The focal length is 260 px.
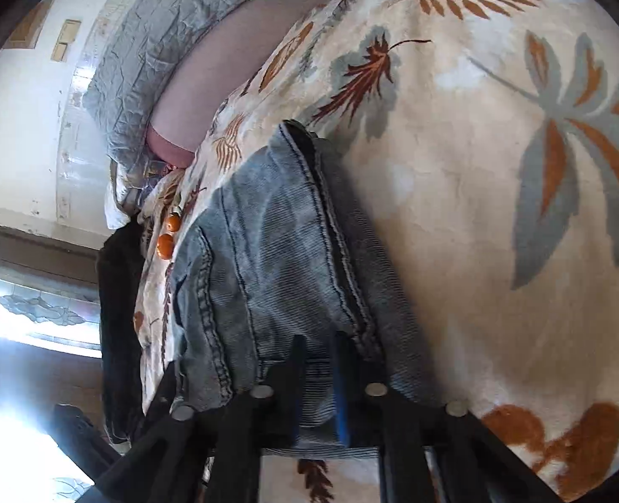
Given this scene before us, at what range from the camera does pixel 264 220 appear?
0.475ft

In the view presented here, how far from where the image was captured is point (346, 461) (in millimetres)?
106

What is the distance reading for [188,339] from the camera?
0.519 feet

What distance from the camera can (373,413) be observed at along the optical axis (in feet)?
0.216

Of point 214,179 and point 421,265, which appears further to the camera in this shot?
point 214,179

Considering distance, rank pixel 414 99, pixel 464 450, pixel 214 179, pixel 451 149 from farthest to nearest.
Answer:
pixel 214 179 → pixel 414 99 → pixel 451 149 → pixel 464 450

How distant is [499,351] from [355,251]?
7.7 cm

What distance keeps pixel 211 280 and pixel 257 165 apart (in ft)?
0.267

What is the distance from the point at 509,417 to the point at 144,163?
0.889m

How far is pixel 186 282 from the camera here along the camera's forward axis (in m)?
0.176

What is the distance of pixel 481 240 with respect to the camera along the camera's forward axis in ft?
0.291

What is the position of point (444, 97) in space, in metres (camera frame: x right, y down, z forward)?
(0.076, -0.091, 0.116)

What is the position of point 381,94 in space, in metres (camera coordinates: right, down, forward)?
(0.050, -0.114, 0.157)

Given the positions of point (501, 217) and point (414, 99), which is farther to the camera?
point (414, 99)

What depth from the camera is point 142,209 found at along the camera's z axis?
736mm

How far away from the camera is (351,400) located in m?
0.071

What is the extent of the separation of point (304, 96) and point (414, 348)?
0.828ft

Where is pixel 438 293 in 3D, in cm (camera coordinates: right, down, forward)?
(5.4, 1.7, 9.9)

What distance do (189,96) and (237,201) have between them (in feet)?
1.806

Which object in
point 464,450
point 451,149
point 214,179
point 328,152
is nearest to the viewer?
point 464,450

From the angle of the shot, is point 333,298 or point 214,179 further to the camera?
point 214,179

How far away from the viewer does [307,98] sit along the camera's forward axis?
23.1cm

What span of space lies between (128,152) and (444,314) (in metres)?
0.831
